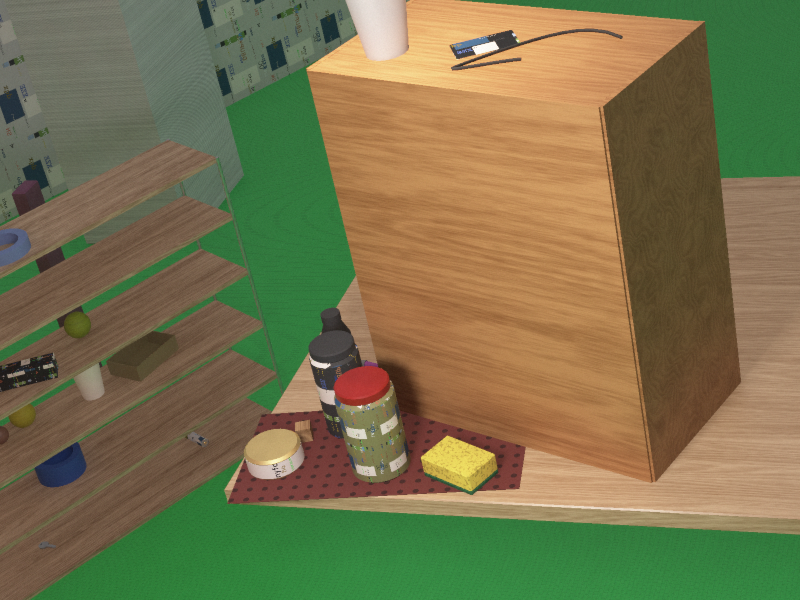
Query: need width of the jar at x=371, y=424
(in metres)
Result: 0.08
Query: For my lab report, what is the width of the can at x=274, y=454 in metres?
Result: 0.08
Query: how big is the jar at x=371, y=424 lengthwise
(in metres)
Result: 0.16
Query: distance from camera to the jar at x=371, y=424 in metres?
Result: 2.17
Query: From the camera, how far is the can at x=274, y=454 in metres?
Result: 2.27
